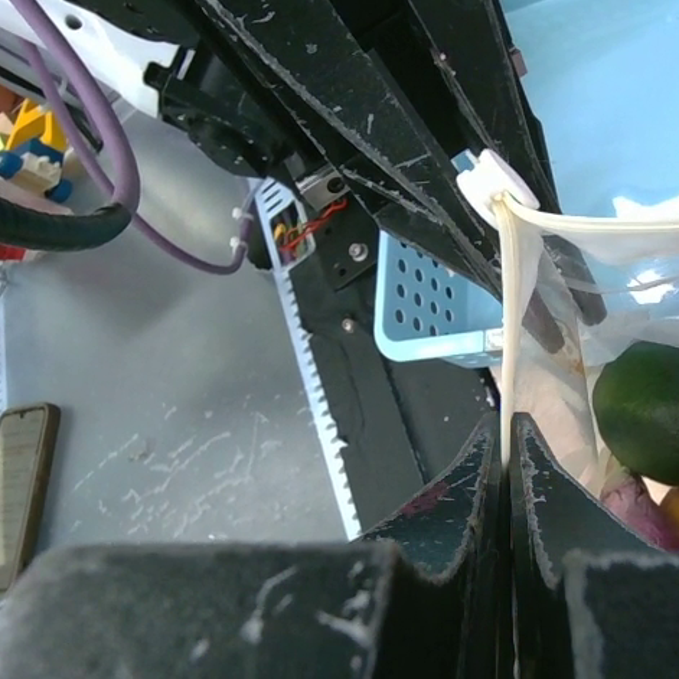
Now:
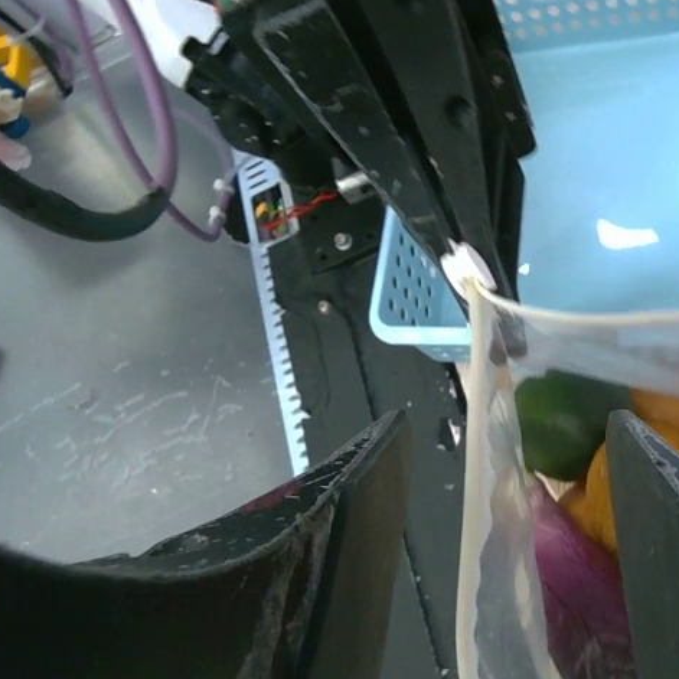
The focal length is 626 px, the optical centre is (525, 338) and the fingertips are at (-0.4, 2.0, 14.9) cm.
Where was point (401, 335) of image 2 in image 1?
[416, 349]
